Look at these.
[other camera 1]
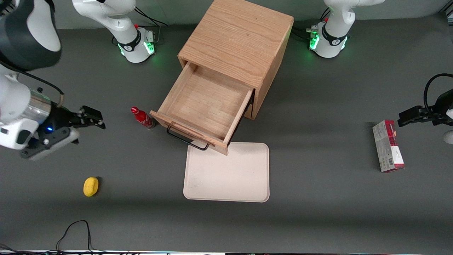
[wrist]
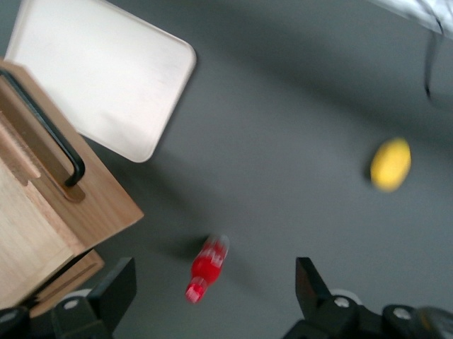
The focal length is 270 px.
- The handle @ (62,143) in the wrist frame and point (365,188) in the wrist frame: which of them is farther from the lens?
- Point (365,188) in the wrist frame.
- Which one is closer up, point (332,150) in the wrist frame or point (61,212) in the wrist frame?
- Point (61,212) in the wrist frame.
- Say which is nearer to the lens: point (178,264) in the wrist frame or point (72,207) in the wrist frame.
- Point (72,207) in the wrist frame.
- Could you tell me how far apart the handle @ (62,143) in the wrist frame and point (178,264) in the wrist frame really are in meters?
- 0.408 m.
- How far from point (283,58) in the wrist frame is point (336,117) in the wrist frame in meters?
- 0.158 m.
